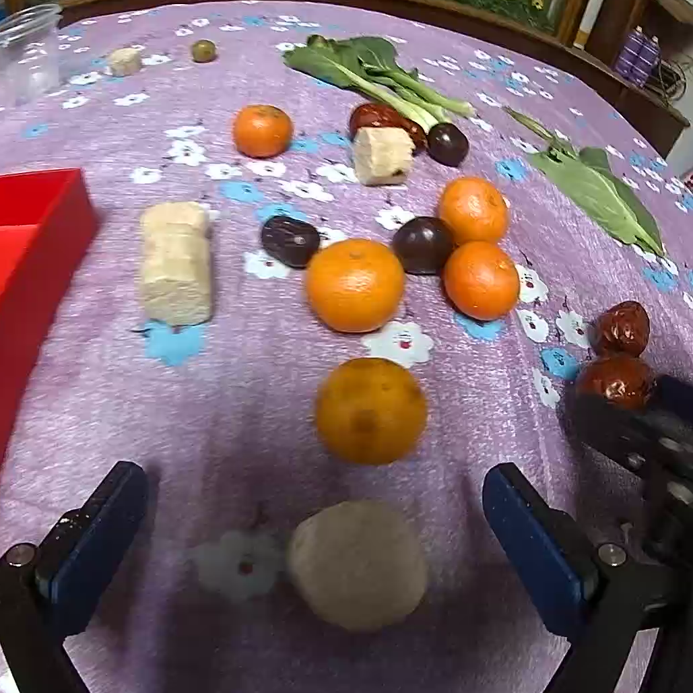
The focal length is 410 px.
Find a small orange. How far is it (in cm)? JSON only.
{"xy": [352, 279], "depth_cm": 13.8}
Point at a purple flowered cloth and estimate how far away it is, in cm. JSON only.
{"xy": [207, 659], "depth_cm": 9.0}
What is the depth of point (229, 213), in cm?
18.6
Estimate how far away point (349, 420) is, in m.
0.112
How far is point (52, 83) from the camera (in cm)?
26.7
